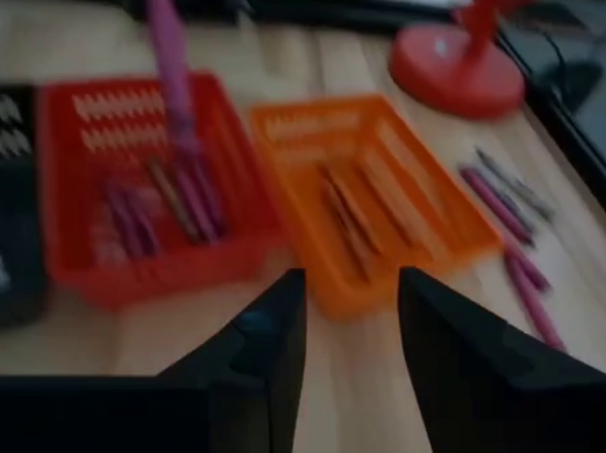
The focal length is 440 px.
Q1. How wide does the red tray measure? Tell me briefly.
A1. Around 0.112 meters across.

